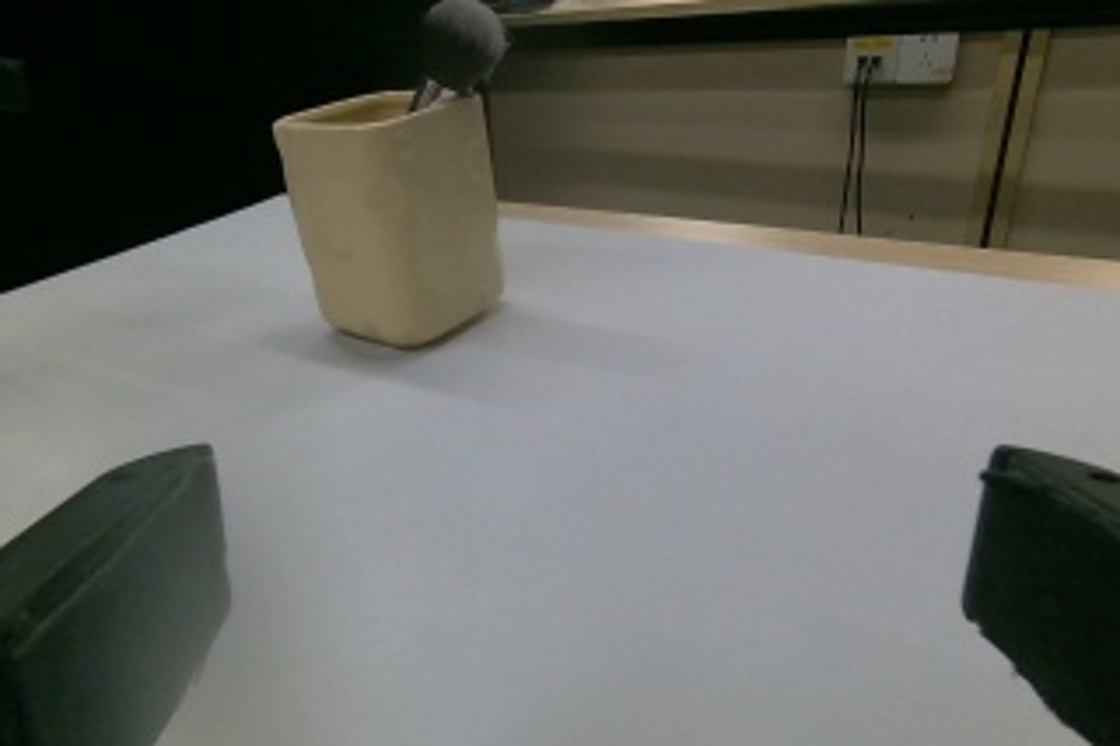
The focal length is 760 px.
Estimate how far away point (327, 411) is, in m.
0.335
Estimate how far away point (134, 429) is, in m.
0.342
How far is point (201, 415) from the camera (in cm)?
34.6
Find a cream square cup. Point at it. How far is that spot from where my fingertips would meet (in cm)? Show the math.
Where the fingertips would meet: pixel (583, 463), depth ≈ 11.2 cm
Cream square cup: pixel (386, 169), depth ≈ 32.8 cm
Forward = object depth − fingertip depth = 32.8 − 11.2 = 21.6 cm
Right of the fingertips ≈ -6.8 cm
Down from the fingertips ≈ -11.4 cm
Straight-line distance = √(forward² + right² + down²) = √(21.6² + (-6.8)² + (-11.4)²) = 25.4 cm
